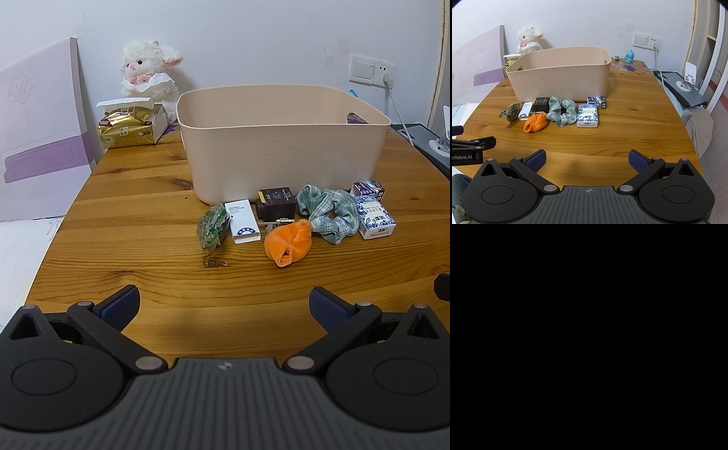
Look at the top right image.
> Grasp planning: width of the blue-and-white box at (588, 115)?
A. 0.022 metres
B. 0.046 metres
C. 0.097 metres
B
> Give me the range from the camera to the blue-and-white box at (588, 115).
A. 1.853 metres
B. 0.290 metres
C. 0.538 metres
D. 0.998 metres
B
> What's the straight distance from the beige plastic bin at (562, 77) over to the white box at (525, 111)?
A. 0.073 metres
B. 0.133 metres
B
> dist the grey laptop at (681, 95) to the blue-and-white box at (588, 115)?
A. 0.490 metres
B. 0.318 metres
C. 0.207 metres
A
